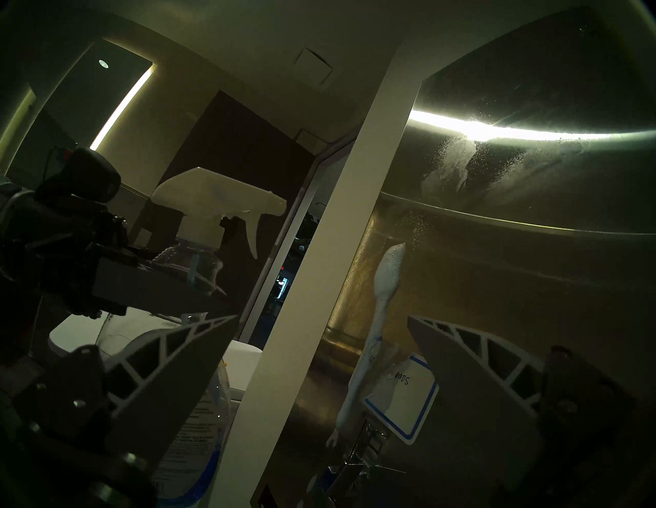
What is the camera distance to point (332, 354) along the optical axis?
0.27 metres

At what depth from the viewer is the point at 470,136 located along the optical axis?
0.23m

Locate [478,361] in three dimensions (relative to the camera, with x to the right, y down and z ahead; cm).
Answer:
(4.5, 3.1, 6.6)

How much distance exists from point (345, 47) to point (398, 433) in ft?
5.99

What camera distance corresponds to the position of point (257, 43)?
1533 mm

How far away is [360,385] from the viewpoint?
21.5cm

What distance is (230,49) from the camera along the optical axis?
1645 millimetres

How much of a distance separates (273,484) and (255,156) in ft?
6.35

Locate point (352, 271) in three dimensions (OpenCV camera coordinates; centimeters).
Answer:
(3.6, 2.5, 30.8)

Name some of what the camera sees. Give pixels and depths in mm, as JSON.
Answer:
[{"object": "white sticker", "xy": [404, 400], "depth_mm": 172}, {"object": "foam", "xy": [386, 281], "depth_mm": 249}]

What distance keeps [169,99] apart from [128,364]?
231.8 cm

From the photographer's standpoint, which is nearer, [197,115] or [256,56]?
[256,56]

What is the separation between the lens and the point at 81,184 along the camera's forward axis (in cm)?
14.5

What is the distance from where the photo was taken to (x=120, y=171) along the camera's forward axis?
1573 millimetres

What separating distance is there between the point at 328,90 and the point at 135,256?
196.5 cm

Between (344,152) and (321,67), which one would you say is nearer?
(321,67)

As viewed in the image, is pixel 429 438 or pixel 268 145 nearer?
pixel 429 438

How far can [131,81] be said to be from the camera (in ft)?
5.21
